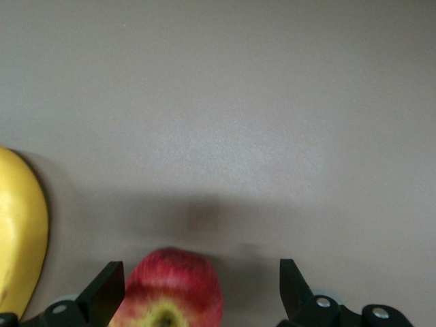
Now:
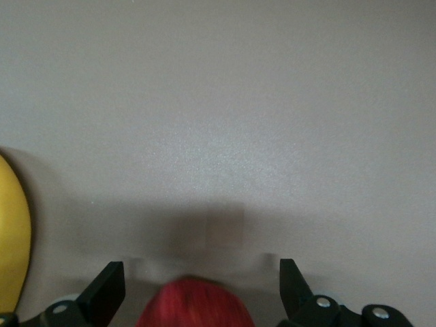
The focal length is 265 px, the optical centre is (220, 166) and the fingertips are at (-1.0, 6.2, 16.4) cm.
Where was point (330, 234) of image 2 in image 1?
[288, 219]
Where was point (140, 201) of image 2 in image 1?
[135, 194]
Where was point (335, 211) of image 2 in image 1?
[293, 201]
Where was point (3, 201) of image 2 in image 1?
[26, 195]
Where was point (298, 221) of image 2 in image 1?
[263, 209]
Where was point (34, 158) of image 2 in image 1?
[47, 160]
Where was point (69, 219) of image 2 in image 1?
[78, 209]
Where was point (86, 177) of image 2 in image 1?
[90, 175]
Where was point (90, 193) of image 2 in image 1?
[94, 188]
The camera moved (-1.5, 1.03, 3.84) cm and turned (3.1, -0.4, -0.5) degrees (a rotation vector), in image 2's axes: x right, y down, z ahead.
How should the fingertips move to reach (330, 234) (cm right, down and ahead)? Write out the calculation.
In image 1: (288, 219)
Lens distortion: small
With the camera's turn undone = (288, 219) rotated by (-3.1, 0.4, 0.5) degrees = (290, 235)
Parallax in x = 290 - 330 = -40 px
Pixels from centre = 290 - 220 = 70 px
Depth = (focal length * move right - pixels from centre * move ahead) / parallax = (265 * (-1.5) - 70 * 3.84) / (-40) = (-397.5 - 268.8) / (-40) = -666.3 / (-40) = 16.7 cm
Right of the camera = (x - centre x) * depth / focal length = (330 - 220) * 16.7 / 265 = 6.9 cm
Down from the camera = (y - centre y) * depth / focal length = (234 - 166) * 16.7 / 265 = 4.3 cm
Offset = (right, down, depth) - fingertips = (6.9, 4.3, 16.7) - (-1.0, 6.2, 16.4) = (7.9, -1.9, 0.3) cm
Would the fingertips close on that exact spot? no
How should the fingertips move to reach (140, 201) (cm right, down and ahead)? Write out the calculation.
In image 1: (135, 194)
Lens distortion: small
With the camera's turn undone = (135, 194) rotated by (-3.1, 0.4, 0.5) degrees = (136, 208)
Parallax in y = 208 - 201 = 7 px, too small to triangulate
Depth by eye: about 16.7 cm
Right of the camera = (x - centre x) * depth / focal length = (140 - 220) * 16.7 / 265 = -5.0 cm
Down from the camera = (y - centre y) * depth / focal length = (201 - 166) * 16.7 / 265 = 2.2 cm
Offset = (right, down, depth) - fingertips = (-5.0, 2.2, 16.7) - (-1.0, 6.2, 16.4) = (-4.0, -4.0, 0.3) cm
Would the fingertips close on that exact spot? no
